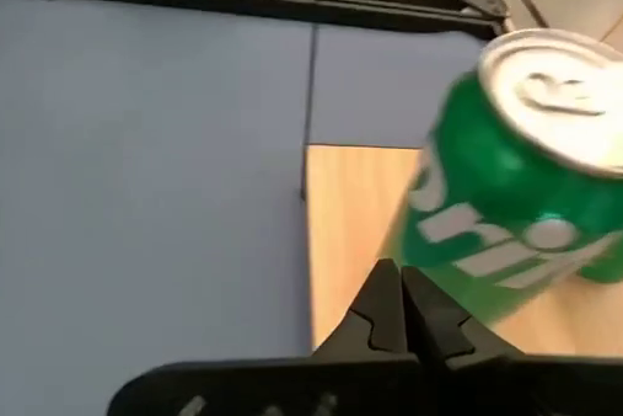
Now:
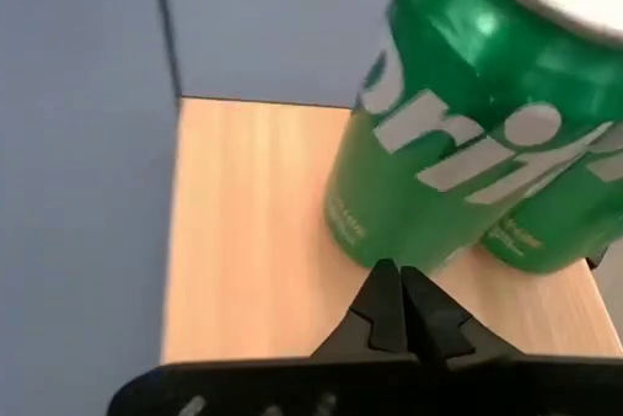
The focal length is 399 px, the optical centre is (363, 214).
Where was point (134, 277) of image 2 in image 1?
[269, 285]
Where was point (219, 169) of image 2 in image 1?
[341, 198]
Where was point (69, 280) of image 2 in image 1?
[222, 286]
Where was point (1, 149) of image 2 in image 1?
[169, 187]
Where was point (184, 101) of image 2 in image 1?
[310, 147]
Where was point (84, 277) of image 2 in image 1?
[233, 284]
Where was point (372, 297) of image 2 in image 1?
on the gripper
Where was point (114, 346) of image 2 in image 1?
[259, 338]
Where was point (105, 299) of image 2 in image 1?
[249, 301]
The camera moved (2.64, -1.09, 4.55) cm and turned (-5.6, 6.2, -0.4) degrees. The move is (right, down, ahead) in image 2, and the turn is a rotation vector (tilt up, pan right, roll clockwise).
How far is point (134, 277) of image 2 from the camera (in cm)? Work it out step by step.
Match in image 1: (269, 285)
Lens distortion: small
Corrected for the turn = (269, 285) rotated by (5.6, -6.2, 0.4) degrees = (223, 246)
Disparity in x = 223 - 134 = 89 px
Pixels from centre = 223 - 363 = -140 px
Depth = (focal length × move right - pixels from centre × move ahead) / disparity = (399 × 2.64 - (-140) × 4.55) / 89 = (1053.36 - (-637)) / 89 = 1690.36 / 89 = 19.0 cm
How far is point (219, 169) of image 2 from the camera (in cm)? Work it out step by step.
Match in image 1: (341, 198)
Lens distortion: small
Corrected for the turn = (341, 198) rotated by (5.6, -6.2, 0.4) degrees = (297, 158)
Disparity in x = 297 - 219 = 78 px
Pixels from centre = 297 - 363 = -66 px
Depth = (focal length × move right - pixels from centre × move ahead) / disparity = (399 × 2.64 - (-66) × 4.55) / 78 = (1053.36 - (-300.3)) / 78 = 1353.66 / 78 = 17.4 cm
